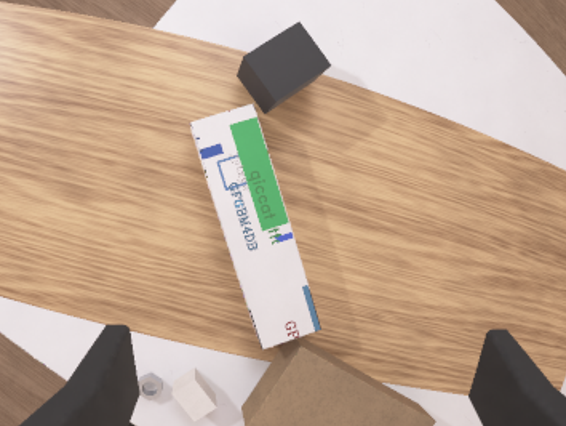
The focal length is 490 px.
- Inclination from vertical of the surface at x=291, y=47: 90°
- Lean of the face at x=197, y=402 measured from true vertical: 89°
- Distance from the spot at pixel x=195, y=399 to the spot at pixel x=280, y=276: 0.12 meters
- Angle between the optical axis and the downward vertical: 10°
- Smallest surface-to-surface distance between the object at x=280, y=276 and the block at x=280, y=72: 0.01 meters
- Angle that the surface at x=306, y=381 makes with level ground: 0°
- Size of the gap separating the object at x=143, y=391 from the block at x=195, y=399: 0.01 meters
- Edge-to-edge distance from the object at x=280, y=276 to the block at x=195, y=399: 0.06 meters
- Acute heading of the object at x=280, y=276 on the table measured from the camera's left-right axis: 73°
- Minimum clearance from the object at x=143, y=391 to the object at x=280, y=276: 0.09 meters
